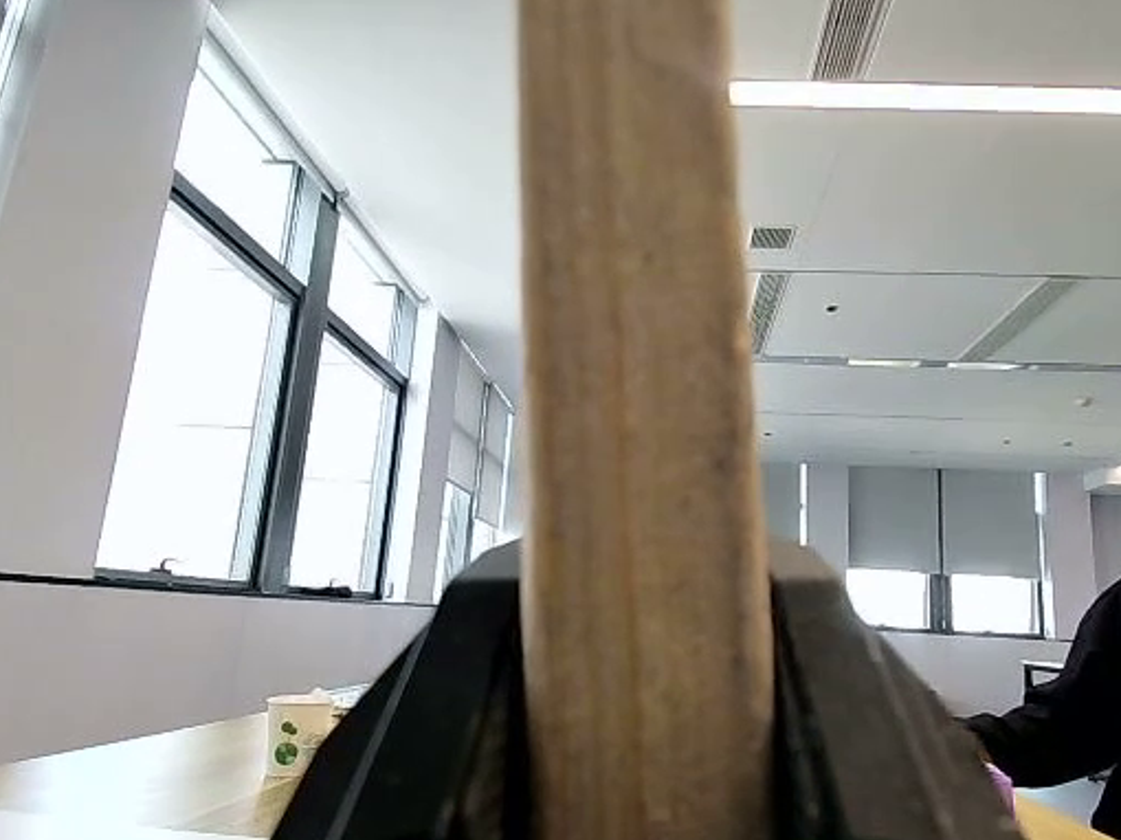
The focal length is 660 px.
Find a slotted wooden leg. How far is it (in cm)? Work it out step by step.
Location: (647, 630)
Edges: (525, 434), (751, 431)
Apparent size = sqrt((751 - 525)^2 + (434 - 431)^2) = 226 px
True size ≈ 2.2 cm
Distance from the camera = focal length * true size / apparent size = 660 * 2.2 / 226 = 6.4 cm
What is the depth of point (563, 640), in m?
0.061
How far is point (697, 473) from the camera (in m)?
0.062
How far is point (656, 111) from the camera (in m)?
0.066
